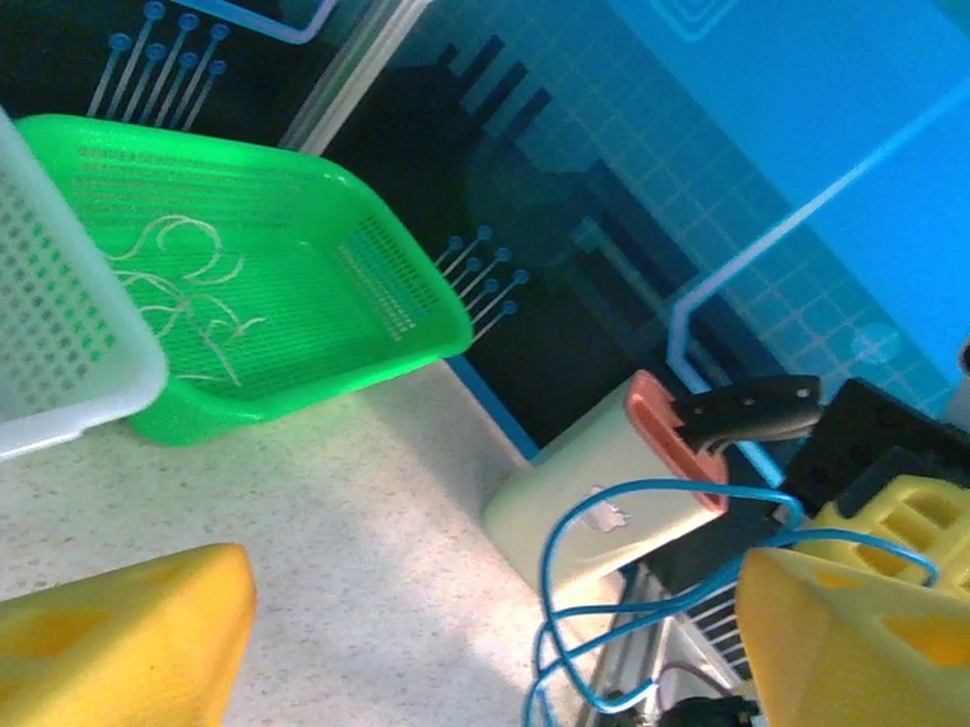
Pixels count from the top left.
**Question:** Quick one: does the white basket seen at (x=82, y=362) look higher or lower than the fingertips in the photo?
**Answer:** higher

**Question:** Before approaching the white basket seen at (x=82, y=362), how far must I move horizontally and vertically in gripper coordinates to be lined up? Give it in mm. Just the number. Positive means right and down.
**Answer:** -239, 81

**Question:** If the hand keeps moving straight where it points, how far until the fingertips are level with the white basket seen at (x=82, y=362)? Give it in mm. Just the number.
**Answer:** 230

